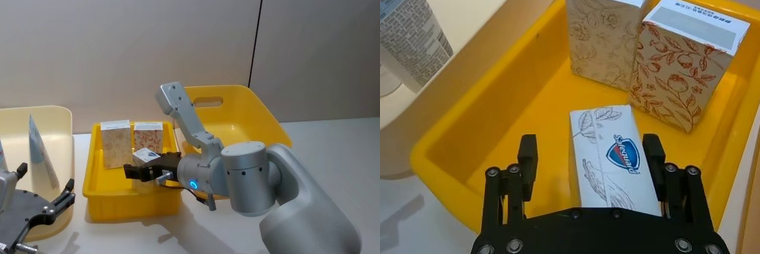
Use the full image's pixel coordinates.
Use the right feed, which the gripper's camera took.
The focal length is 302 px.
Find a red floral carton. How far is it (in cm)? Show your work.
Position in the image: (681, 61)
Opposite edges: (639, 37), (720, 79)
Size in the image = sqrt((720 - 639)^2 + (79 - 37)^2) = 91 px
Actual size ≈ 6.1 cm
Distance from the camera = focal length * actual size / size in the image = 302 * 6.1 / 91 = 20.2 cm
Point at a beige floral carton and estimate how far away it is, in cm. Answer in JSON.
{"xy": [605, 28], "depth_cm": 24.0}
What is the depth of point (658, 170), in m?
0.147
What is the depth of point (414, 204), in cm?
24.6
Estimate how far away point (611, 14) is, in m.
0.227
